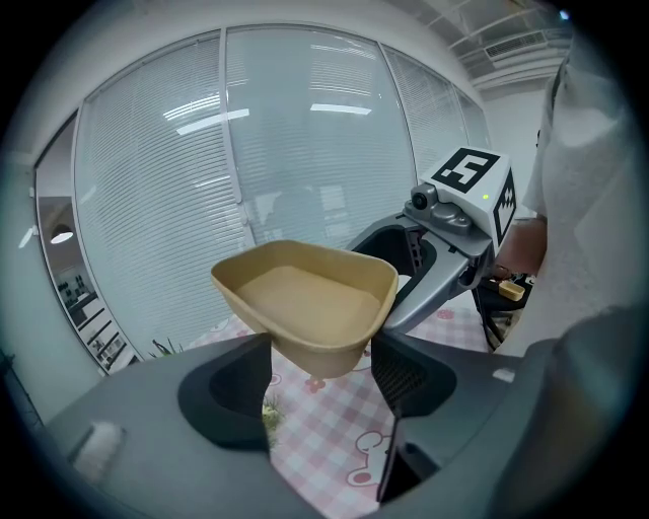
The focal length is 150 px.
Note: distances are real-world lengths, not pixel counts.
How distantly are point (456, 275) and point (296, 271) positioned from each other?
14.3 centimetres

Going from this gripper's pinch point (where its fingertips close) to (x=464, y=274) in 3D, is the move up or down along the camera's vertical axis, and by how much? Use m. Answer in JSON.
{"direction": "up", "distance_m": 0.041}

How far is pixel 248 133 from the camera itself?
1.742 feet

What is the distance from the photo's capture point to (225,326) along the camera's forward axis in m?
0.390

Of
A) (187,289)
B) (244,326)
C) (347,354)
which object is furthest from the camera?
(187,289)

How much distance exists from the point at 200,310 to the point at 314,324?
0.887 meters

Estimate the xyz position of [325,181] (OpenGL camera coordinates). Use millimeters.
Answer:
(1, 391, -715)

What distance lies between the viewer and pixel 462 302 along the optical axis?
30.9 cm

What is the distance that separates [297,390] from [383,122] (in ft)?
4.142

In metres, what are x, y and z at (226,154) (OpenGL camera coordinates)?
(-0.431, 0.463, -0.522)

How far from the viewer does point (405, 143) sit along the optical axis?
80.4cm

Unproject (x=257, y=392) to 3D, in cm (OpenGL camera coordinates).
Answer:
(-3.6, -7.2, -6.2)

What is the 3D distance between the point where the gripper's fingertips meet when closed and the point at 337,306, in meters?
0.032

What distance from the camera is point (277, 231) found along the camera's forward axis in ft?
2.301

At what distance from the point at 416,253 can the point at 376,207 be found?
78.2cm

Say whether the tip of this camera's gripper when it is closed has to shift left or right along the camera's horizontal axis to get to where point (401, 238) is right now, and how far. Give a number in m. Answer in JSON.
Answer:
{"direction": "right", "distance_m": 0.080}

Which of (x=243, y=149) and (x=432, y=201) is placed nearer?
(x=432, y=201)

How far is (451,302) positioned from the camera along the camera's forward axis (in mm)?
322

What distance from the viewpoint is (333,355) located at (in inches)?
2.73

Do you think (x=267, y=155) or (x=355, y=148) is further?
(x=355, y=148)

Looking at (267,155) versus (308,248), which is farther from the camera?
(267,155)

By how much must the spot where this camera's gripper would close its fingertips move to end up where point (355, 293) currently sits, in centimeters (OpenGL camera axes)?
(2.1, 2.1, -3.1)

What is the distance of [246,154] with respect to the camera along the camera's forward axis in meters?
0.559

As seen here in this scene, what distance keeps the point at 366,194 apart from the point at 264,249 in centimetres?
80.5

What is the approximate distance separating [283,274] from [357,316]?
3.37 inches

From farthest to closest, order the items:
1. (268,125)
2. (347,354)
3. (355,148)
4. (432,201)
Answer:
(355,148) → (268,125) → (432,201) → (347,354)

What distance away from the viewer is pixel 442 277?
92 millimetres
